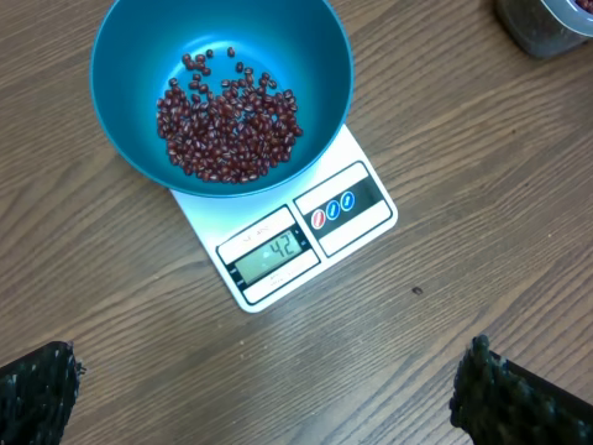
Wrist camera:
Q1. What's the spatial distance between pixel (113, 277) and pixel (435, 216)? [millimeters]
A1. 280 mm

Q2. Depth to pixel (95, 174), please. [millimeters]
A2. 333 mm

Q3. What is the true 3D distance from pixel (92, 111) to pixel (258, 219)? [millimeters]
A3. 178 mm

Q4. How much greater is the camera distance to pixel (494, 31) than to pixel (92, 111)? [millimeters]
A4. 55 mm

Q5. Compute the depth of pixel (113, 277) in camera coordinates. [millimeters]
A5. 322 mm

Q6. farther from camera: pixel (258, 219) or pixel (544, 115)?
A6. pixel (544, 115)

